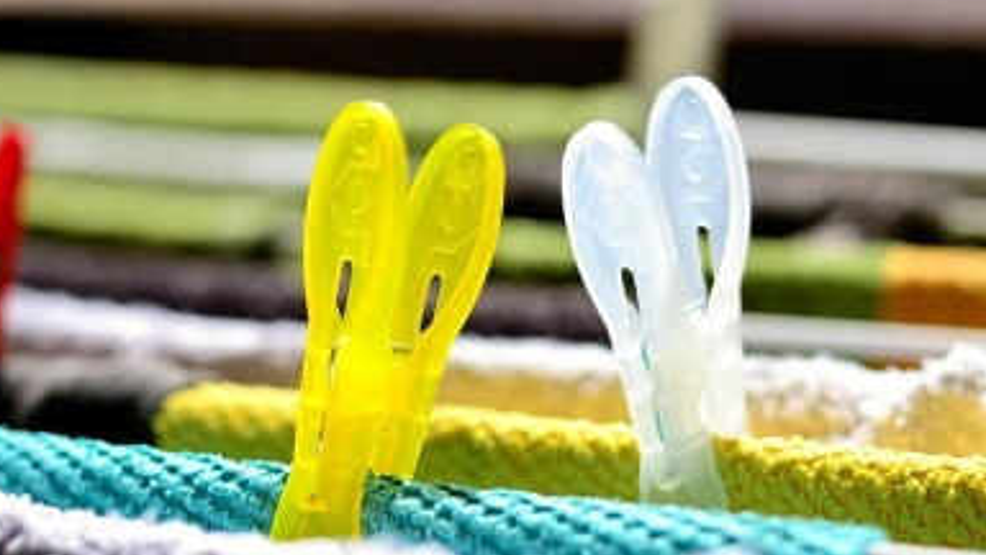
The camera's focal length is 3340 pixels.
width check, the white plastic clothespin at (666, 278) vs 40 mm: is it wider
No.
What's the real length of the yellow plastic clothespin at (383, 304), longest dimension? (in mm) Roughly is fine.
I make the yellow plastic clothespin at (383, 304) about 76 mm.
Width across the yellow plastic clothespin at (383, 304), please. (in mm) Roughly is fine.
29 mm
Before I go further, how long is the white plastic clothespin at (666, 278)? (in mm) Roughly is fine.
75 mm, roughly.
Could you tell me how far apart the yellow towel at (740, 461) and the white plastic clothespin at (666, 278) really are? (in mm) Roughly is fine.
roughly 37 mm
